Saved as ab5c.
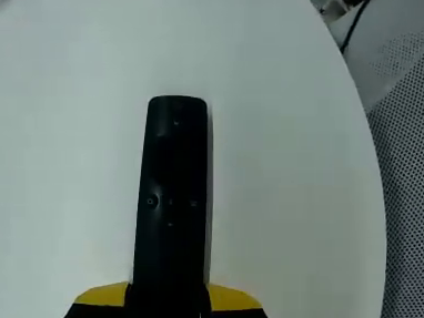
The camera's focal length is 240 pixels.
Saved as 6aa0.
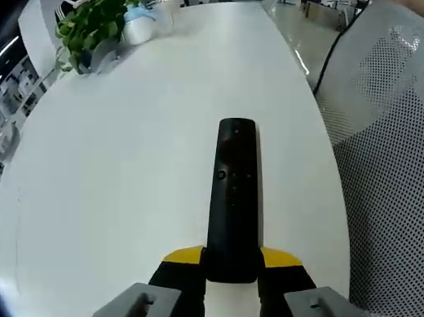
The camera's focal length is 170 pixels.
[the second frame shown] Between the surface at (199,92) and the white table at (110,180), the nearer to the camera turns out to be the white table at (110,180).
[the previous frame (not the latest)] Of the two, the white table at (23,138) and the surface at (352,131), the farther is the surface at (352,131).
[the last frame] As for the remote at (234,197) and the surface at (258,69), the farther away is the surface at (258,69).
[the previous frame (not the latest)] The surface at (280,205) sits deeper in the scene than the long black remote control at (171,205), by 3.2cm.
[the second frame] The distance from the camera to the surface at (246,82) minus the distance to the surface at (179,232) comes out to 8.7cm.
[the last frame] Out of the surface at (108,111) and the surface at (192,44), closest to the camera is the surface at (108,111).
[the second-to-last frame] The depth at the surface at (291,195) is 15.1cm.
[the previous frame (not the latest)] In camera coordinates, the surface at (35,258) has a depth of 11.1cm.
